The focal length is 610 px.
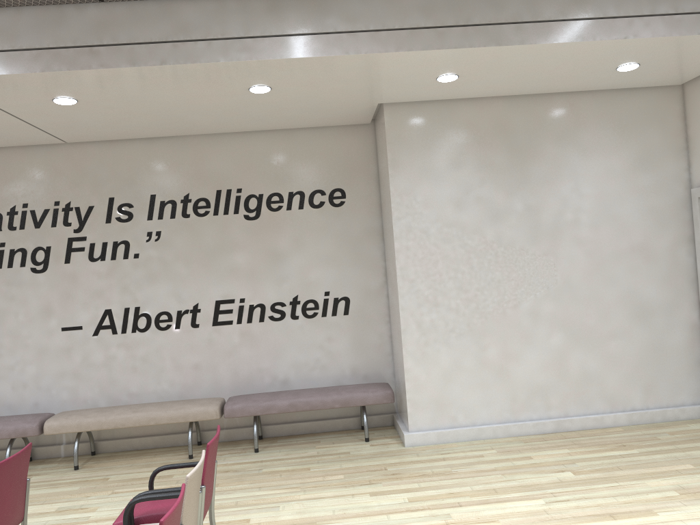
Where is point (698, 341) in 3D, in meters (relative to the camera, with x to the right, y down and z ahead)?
(3.69, 0.83, 6.41)

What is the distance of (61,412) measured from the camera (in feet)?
21.6

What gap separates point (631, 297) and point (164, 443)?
5.35m

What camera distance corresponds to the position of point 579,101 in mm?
6346

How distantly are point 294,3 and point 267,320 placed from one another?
141 inches

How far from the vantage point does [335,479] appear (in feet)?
17.7

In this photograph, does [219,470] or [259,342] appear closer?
[219,470]

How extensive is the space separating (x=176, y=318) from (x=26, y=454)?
309 cm

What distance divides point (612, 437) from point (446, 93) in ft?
12.3

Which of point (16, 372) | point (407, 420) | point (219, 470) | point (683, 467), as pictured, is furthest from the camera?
point (16, 372)

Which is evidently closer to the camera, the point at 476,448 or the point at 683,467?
the point at 683,467

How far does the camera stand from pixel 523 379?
6.29m

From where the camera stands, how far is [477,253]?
627 cm

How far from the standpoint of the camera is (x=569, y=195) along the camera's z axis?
20.8 feet

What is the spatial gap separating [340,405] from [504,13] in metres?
4.08

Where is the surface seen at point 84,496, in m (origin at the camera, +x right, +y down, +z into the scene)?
(-2.39, 2.10, 5.45)

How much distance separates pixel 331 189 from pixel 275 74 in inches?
86.8

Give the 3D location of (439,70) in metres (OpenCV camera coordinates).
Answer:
(0.77, -1.66, 5.21)

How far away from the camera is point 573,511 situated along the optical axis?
4.35m

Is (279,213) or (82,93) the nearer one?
(82,93)

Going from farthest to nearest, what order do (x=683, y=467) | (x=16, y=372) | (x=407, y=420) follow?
1. (x=16, y=372)
2. (x=407, y=420)
3. (x=683, y=467)

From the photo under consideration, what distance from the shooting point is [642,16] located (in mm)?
4847

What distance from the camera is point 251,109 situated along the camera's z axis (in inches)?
237
